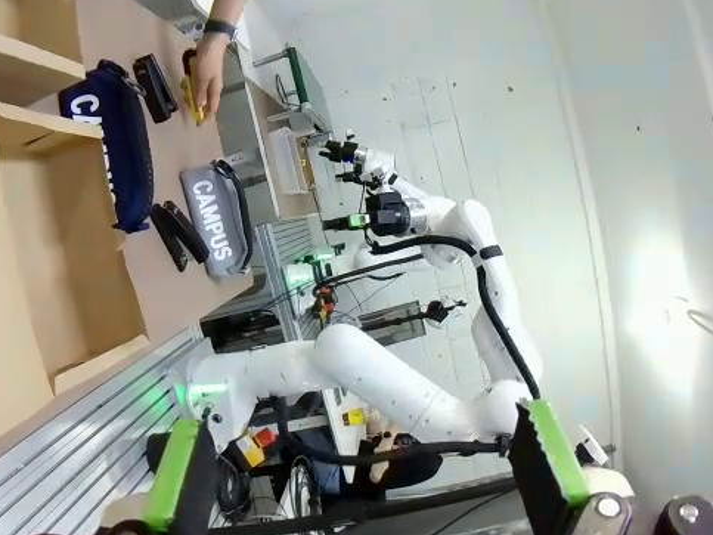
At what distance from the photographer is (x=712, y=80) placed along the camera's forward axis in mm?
1650

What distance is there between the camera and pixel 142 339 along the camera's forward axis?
0.528 meters

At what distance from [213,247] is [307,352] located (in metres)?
0.276

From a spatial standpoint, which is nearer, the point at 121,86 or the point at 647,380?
the point at 121,86

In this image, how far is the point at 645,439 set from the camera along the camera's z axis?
3041 mm

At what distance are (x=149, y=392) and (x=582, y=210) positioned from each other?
3093 millimetres

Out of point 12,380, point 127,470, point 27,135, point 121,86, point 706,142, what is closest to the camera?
point 12,380

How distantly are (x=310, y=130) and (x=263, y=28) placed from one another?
1.876 ft

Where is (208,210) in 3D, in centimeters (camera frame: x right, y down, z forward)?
(-27.0, -10.5, 95.3)

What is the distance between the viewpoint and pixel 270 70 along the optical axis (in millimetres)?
2227

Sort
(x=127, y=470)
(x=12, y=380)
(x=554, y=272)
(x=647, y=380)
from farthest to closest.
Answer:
(x=554, y=272)
(x=647, y=380)
(x=127, y=470)
(x=12, y=380)

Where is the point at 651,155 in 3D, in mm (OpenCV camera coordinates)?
(1446, -553, 2315)

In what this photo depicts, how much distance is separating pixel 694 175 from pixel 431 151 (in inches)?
66.51

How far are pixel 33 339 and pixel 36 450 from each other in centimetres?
34.4

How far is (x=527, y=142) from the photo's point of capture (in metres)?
3.257

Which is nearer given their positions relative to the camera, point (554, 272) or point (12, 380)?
point (12, 380)

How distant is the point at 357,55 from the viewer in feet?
10.605

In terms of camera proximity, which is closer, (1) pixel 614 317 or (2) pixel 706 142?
(2) pixel 706 142

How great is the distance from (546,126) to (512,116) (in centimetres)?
23.4

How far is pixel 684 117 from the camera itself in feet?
6.331

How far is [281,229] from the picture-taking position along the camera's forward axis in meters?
2.293

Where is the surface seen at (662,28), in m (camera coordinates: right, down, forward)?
(1.303, -1.020, 1.864)

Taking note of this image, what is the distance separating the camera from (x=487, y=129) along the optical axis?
10.705 feet
